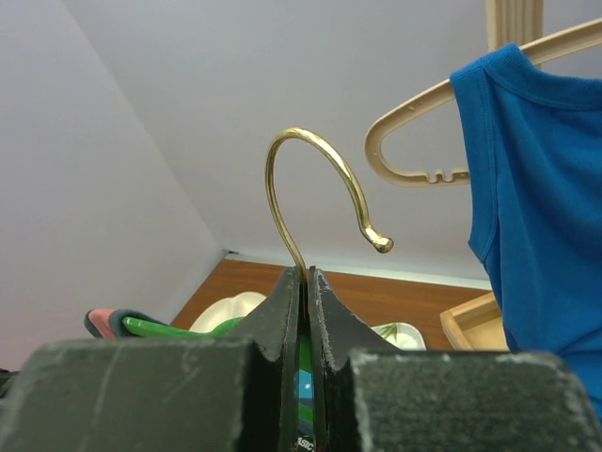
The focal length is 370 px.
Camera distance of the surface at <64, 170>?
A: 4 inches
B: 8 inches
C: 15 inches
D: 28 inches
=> D
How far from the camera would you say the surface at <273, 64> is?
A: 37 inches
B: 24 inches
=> B
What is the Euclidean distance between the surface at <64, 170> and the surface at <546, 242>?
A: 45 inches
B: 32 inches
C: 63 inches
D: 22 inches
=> B
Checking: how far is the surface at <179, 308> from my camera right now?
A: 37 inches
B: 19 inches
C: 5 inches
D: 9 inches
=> A
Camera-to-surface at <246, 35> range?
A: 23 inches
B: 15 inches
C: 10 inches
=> A
